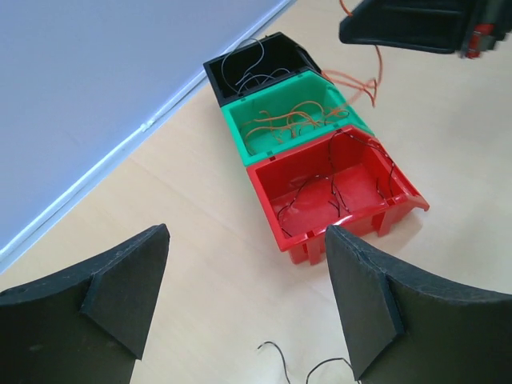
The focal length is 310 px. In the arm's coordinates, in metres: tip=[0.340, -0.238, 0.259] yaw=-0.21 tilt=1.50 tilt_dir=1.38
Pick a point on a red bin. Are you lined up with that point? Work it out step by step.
Red bin: at (268, 204)
Going straight down, the gripper lands at: (302, 334)
Gap right in the picture ≈ -0.020 m
Gap up in the picture ≈ 0.122 m
Picture right, in the arm's axes = (cos(yaw), sin(yaw)) = (cos(-0.21), sin(-0.21)) = (0.978, -0.208)
Picture up, in the arm's axes = (-sin(yaw), cos(yaw)) = (0.208, 0.978)
Move = gap right · picture right + gap up · picture up = -0.020 · (0.978, -0.208) + 0.122 · (0.208, 0.978) = (0.006, 0.123) m
Target = tip + move = (0.340, -0.238) + (0.006, 0.123) = (0.346, -0.115) m
Distance to move = √(0.006² + 0.123²) = 0.123 m
Lined up (within 0.02 m)? 0.123 ≥ 0.02, so no
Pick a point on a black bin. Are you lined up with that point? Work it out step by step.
Black bin: at (214, 80)
Going straight down, the gripper lands at: (302, 334)
Gap right in the picture ≈ -0.097 m
Gap up in the picture ≈ 0.357 m
Picture right, in the arm's axes = (cos(yaw), sin(yaw)) = (cos(-0.21), sin(-0.21)) = (0.978, -0.208)
Picture up, in the arm's axes = (-sin(yaw), cos(yaw)) = (0.208, 0.978)
Move = gap right · picture right + gap up · picture up = -0.097 · (0.978, -0.208) + 0.357 · (0.208, 0.978) = (-0.021, 0.369) m
Target = tip + move = (0.340, -0.238) + (-0.021, 0.369) = (0.319, 0.131) m
Distance to move = √((-0.021)² + 0.369²) = 0.370 m
Lined up (within 0.02 m)? 0.370 ≥ 0.02, so no
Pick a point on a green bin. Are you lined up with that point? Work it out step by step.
Green bin: at (234, 127)
Going straight down, the gripper lands at: (302, 334)
Gap right in the picture ≈ -0.063 m
Gap up in the picture ≈ 0.247 m
Picture right, in the arm's axes = (cos(yaw), sin(yaw)) = (cos(-0.21), sin(-0.21)) = (0.978, -0.208)
Picture up, in the arm's axes = (-sin(yaw), cos(yaw)) = (0.208, 0.978)
Move = gap right · picture right + gap up · picture up = -0.063 · (0.978, -0.208) + 0.247 · (0.208, 0.978) = (-0.010, 0.255) m
Target = tip + move = (0.340, -0.238) + (-0.010, 0.255) = (0.330, 0.017) m
Distance to move = √((-0.010)² + 0.255²) = 0.255 m
Lined up (within 0.02 m)? 0.255 ≥ 0.02, so no
